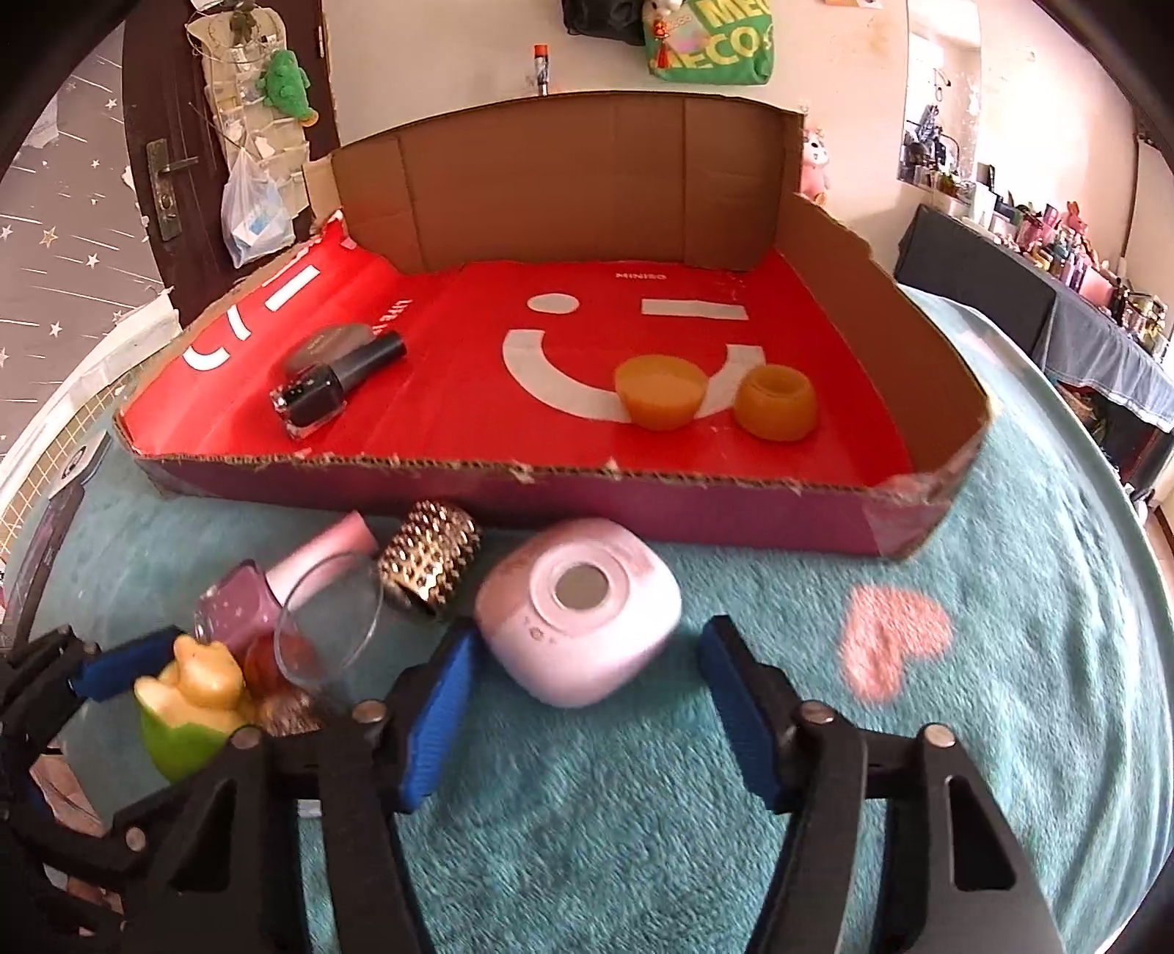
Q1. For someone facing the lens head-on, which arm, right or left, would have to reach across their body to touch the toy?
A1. right

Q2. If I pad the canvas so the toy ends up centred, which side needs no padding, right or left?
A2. left

